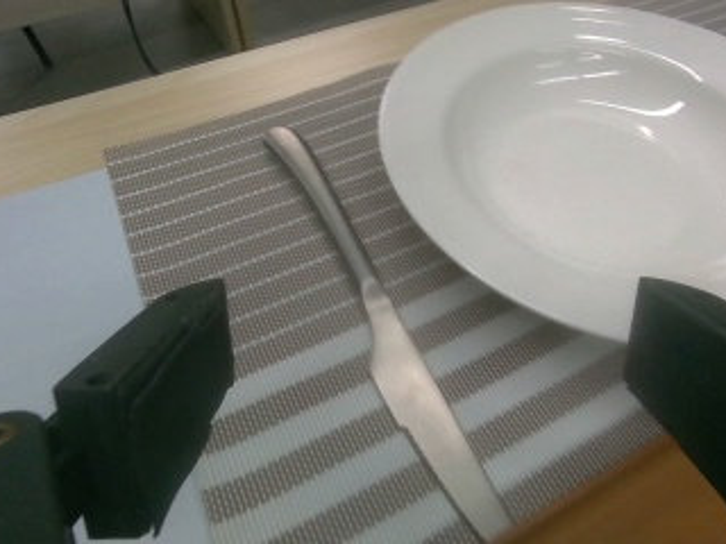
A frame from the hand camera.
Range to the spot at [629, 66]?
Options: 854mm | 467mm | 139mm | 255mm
255mm

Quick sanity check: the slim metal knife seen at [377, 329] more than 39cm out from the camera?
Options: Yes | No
No

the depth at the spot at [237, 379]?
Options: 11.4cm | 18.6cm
18.6cm

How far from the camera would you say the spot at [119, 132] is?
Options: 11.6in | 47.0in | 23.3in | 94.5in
11.6in

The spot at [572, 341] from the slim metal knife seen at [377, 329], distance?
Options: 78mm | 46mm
78mm

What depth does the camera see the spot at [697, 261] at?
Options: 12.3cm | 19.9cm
19.9cm

